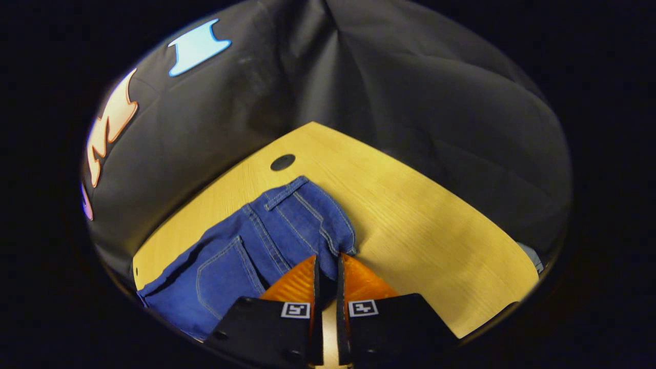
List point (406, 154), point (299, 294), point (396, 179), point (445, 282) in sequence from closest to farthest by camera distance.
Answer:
point (299, 294), point (445, 282), point (396, 179), point (406, 154)

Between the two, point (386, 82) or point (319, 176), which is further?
point (386, 82)

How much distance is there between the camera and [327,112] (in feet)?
1.628

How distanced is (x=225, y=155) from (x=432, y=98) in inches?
25.61

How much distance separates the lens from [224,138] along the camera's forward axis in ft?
1.124

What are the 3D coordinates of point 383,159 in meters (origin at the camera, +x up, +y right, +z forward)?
(0.059, 0.099, 0.279)

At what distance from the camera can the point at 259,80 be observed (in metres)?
0.295

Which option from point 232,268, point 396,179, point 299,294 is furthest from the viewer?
point 396,179

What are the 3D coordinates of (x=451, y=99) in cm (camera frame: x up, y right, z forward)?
(31.0, 37.9, 32.1)

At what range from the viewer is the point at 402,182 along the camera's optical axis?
231 millimetres

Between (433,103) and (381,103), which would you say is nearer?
(433,103)

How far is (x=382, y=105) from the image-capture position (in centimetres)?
51.3

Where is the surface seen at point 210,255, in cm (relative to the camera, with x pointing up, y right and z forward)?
(-11.6, -17.9, 18.1)

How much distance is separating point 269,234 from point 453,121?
0.600 meters

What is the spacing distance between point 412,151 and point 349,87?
1.190ft

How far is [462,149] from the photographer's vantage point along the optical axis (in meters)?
0.400

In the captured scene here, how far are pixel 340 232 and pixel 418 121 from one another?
53.4 centimetres

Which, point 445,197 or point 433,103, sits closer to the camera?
point 445,197

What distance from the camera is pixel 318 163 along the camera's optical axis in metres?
0.316

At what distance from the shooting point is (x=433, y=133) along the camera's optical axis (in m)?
0.459

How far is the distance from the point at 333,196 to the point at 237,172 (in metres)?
0.285

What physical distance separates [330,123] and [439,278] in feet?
1.843

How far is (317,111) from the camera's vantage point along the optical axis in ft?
1.566
